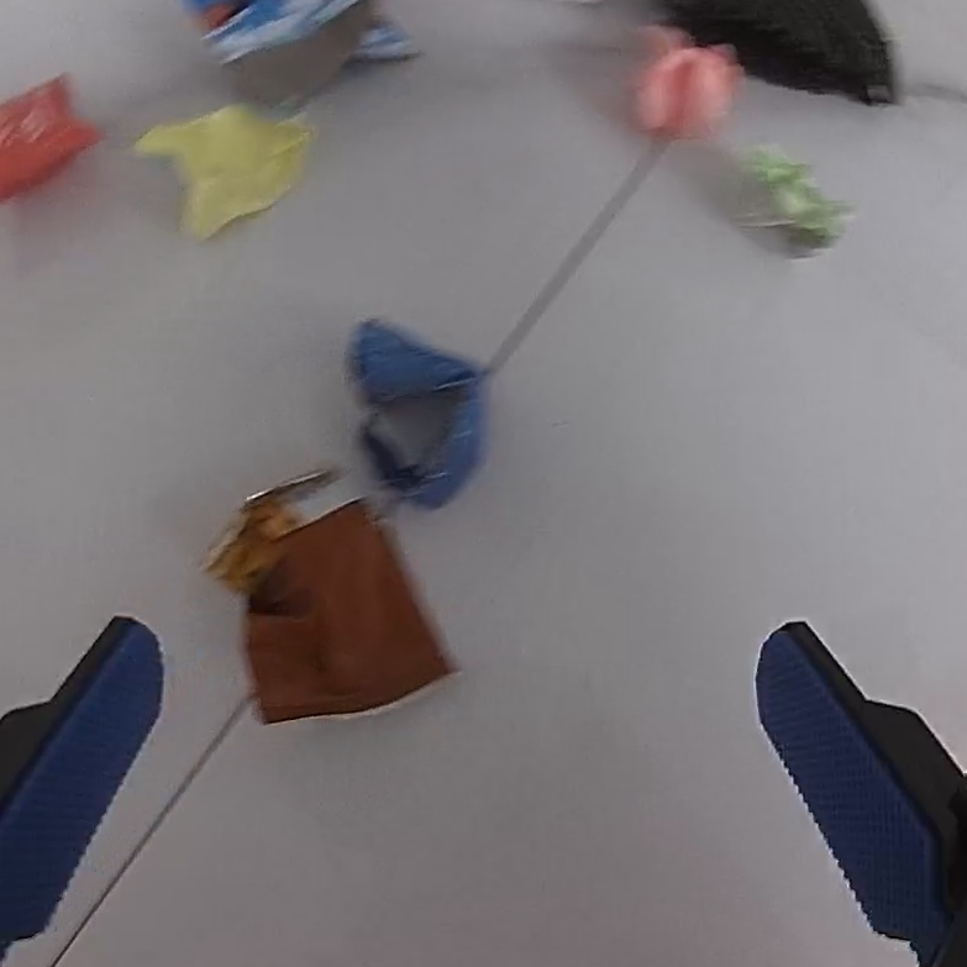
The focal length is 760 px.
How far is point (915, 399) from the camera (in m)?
0.223
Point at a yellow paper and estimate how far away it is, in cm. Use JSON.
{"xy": [229, 166], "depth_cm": 22.3}
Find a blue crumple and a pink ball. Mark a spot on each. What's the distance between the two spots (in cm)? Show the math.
Blue crumple: pixel (420, 413), depth ~ 19.9 cm
Pink ball: pixel (683, 88), depth ~ 24.5 cm
Gap in the image plane ~ 15.0 cm
Depth gap = 24.5 - 19.9 = 4.6 cm
Distance = sqrt(gap in the image plane**2 + depth gap**2) = sqrt(15.0**2 + 4.6**2) = 15.7 cm
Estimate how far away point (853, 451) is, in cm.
21.7
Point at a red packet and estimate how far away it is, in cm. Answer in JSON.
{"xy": [25, 137], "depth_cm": 23.1}
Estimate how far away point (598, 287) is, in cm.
23.5
